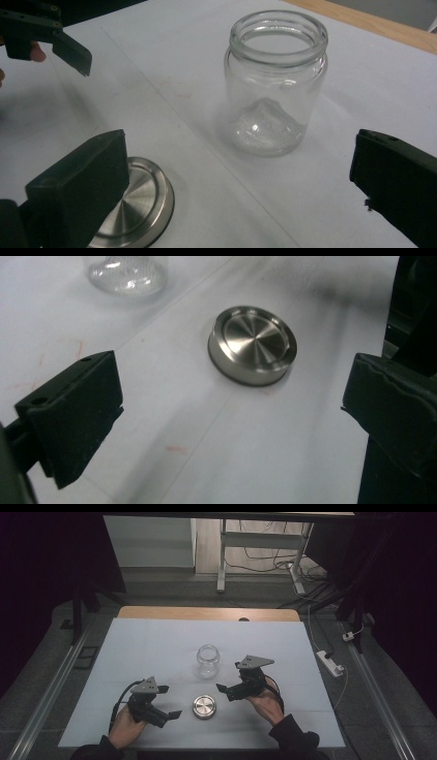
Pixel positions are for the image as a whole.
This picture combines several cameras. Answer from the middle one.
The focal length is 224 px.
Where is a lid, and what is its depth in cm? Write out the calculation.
Location: (251, 345)
Opposite edges: (213, 327), (290, 365)
Span in the image = sqrt((290 - 213)^2 + (365 - 327)^2) = 86 px
Actual span: about 6.8 cm
Depth = focal length * actual span / span in the image = 224 * 6.8 / 86 = 17.7 cm
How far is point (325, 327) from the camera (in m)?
0.241
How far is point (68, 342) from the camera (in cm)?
16.3
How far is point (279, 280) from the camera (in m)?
0.270
